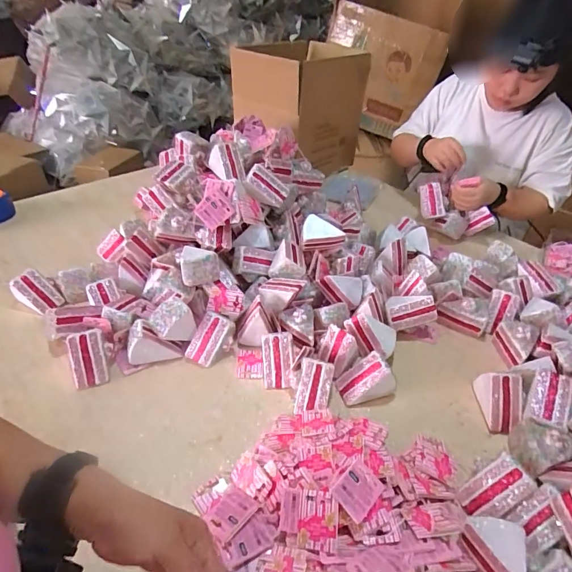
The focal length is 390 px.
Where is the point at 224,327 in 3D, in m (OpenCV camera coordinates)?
(-0.111, 0.074, 0.702)

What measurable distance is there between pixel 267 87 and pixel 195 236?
0.756 metres

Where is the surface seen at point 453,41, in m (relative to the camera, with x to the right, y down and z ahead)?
(0.911, -1.330, 2.119)

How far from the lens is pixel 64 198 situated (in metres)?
1.209

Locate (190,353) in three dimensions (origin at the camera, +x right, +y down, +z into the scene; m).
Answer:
(-0.174, 0.124, 0.711)

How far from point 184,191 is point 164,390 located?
16.88 inches

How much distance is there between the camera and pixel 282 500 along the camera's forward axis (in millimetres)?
494

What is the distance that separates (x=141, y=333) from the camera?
26.67 inches

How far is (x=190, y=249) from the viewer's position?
77.1cm

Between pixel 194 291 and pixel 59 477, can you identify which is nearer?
pixel 59 477

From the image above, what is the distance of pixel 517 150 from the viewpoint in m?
1.152

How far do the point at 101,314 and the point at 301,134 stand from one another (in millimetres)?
886

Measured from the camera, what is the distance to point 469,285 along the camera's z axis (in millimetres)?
847

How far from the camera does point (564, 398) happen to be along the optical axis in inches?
23.94

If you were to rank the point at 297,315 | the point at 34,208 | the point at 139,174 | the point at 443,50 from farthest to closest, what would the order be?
the point at 443,50, the point at 139,174, the point at 34,208, the point at 297,315

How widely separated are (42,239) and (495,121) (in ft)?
4.349

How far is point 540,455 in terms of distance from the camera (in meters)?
0.545

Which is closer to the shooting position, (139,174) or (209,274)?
(209,274)

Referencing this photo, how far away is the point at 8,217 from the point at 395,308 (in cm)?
113.2

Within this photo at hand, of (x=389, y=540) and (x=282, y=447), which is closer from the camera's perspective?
(x=389, y=540)

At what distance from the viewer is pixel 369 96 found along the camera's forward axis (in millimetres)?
2498

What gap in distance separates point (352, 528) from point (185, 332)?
0.422 meters

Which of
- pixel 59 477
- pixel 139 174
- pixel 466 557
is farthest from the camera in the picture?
pixel 139 174
